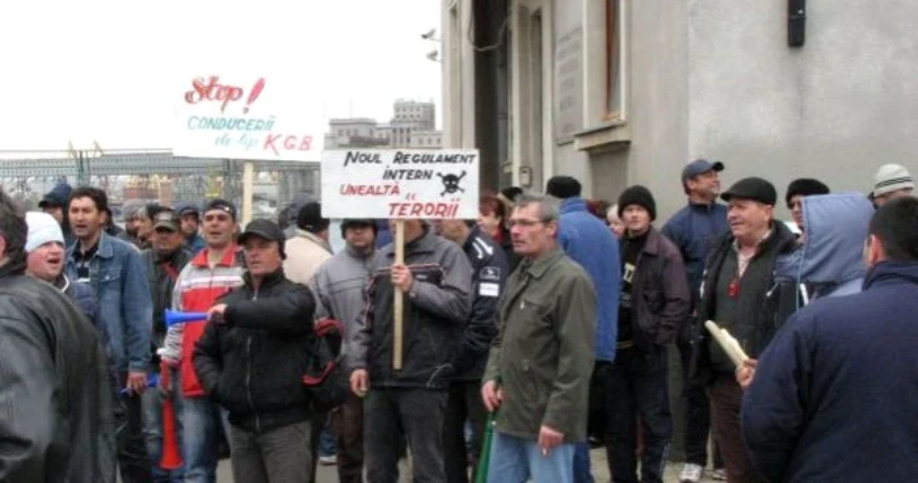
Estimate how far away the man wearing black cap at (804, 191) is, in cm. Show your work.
Edges: (822, 181), (790, 221)
Physical size ≈ 33.1 cm
Size in pixels = sqrt((822 - 790)^2 + (221 - 181)^2) = 51 px
Focal length ≈ 1350 px
Depth = focal length * physical size / size in pixels = 1350 * 33.1 / 51 = 876.2 cm
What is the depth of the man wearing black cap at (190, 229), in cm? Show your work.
Edges: (182, 204), (195, 254)
Physical size ≈ 37.7 cm
Size in pixels = sqrt((195 - 182)^2 + (254 - 204)^2) = 52 px
Depth = focal length * physical size / size in pixels = 1350 * 37.7 / 52 = 978.8 cm
